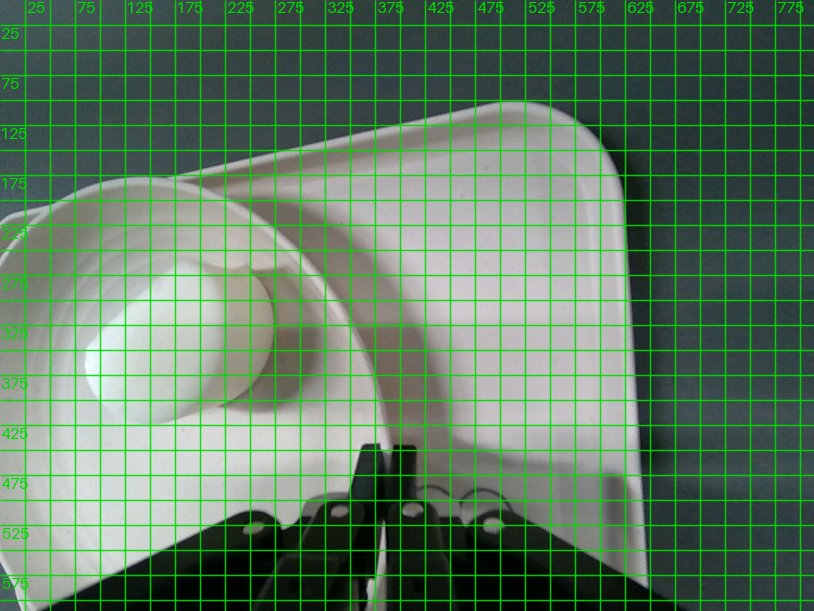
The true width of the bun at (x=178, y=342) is 6 cm.
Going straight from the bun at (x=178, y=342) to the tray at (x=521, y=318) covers 11 cm.
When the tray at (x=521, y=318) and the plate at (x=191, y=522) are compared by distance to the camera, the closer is the tray.
